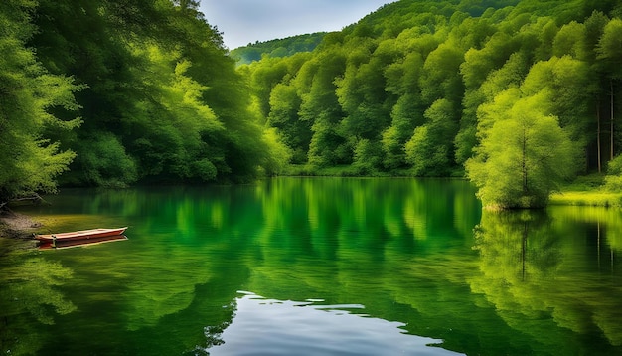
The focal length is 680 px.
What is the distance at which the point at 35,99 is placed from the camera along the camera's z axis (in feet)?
86.8

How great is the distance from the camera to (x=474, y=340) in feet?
36.4

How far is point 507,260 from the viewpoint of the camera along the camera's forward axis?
19984 millimetres

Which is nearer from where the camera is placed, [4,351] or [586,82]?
[4,351]

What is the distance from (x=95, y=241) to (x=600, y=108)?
52.5 m

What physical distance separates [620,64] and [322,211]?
35.7 meters

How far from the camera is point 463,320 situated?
1241 centimetres

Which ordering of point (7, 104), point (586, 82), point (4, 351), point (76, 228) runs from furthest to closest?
point (586, 82), point (76, 228), point (7, 104), point (4, 351)

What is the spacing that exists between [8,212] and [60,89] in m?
9.44

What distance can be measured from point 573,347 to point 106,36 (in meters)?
42.9

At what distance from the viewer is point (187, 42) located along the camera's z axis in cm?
3002

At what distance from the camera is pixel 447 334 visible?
11.5m

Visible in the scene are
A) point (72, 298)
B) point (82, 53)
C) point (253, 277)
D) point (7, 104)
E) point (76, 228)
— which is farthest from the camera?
point (82, 53)

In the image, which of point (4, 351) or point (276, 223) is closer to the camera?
point (4, 351)

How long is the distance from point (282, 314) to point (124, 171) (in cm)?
4202

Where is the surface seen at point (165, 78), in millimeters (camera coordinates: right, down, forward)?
(-12347, -8470, 57562)

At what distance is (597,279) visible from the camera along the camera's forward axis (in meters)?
16.3

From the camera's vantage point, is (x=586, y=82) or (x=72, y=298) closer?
(x=72, y=298)

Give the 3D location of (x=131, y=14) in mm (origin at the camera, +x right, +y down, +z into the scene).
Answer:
(-7379, -6725, 27922)

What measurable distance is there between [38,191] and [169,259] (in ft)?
89.2

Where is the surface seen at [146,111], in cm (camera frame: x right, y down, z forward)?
(-1384, -556, 5712)

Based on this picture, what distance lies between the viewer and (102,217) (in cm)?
3189

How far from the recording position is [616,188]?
40.0m
